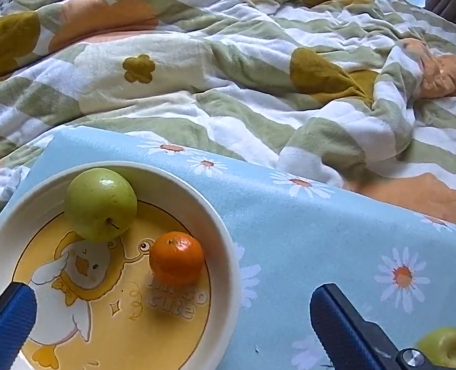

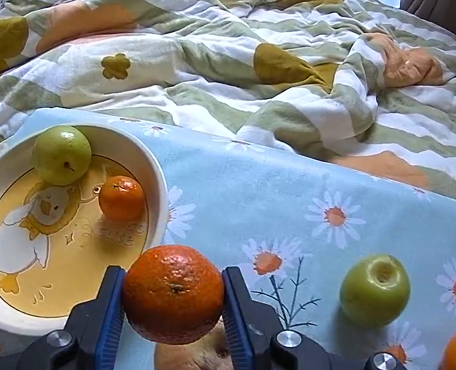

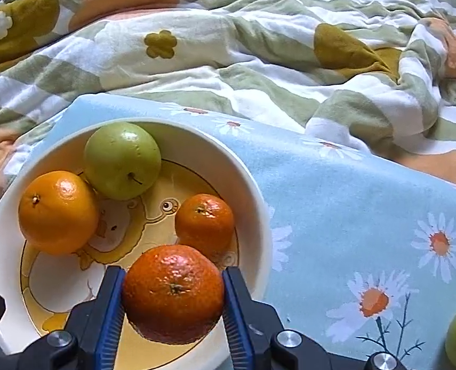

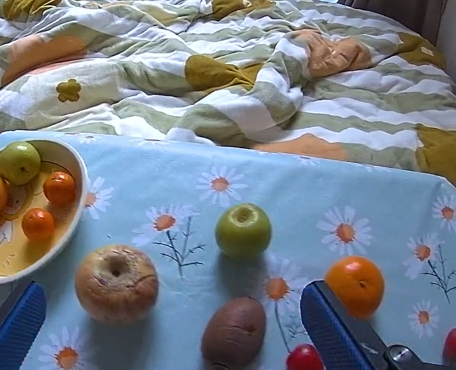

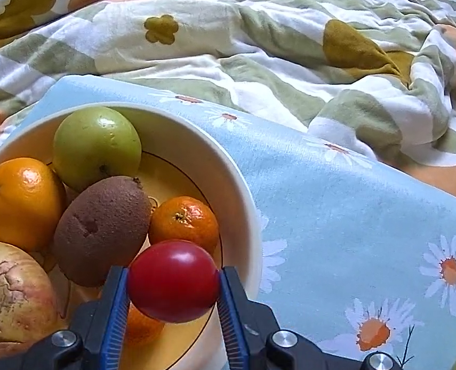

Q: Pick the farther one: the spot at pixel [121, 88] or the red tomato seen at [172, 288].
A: The spot at pixel [121, 88] is further.
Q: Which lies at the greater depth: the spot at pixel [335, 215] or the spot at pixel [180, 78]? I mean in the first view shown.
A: The spot at pixel [180, 78] is further away.
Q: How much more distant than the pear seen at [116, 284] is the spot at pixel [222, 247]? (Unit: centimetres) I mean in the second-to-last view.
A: By about 6 centimetres.
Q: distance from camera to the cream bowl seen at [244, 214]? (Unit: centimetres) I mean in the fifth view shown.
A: 16 centimetres.
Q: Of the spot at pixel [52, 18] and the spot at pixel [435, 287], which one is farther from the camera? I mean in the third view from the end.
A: The spot at pixel [52, 18] is further.
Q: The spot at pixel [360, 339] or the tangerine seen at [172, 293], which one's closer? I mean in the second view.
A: The tangerine seen at [172, 293] sits closer.
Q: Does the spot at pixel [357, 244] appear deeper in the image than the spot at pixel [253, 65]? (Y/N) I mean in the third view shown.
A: N.
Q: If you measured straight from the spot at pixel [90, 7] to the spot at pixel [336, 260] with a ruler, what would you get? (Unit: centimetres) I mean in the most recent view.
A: They're about 66 centimetres apart.
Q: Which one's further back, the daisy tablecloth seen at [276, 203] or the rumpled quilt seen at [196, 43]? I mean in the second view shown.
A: The rumpled quilt lies farther out.
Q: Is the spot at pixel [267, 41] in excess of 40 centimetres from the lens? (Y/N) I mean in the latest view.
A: Y.
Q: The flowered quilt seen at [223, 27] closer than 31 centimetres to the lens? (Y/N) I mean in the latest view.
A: N.
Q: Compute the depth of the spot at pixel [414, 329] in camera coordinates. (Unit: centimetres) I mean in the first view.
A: The camera is 21 centimetres from the spot at pixel [414, 329].
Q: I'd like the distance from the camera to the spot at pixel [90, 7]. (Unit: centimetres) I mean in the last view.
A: Around 57 centimetres.
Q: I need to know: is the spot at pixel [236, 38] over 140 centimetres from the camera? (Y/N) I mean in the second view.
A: N.
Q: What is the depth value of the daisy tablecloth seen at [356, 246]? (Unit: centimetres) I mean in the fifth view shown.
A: The daisy tablecloth seen at [356, 246] sits about 19 centimetres away.
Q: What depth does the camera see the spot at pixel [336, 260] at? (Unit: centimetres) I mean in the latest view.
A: I'd estimate 19 centimetres.
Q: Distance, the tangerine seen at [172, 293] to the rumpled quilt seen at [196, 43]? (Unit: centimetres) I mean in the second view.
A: That's roughly 68 centimetres.
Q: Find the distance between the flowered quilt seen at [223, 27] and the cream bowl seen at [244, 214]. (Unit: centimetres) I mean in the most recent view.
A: It's about 49 centimetres.
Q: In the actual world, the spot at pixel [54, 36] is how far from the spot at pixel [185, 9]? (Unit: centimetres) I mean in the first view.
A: About 32 centimetres, straight-line.
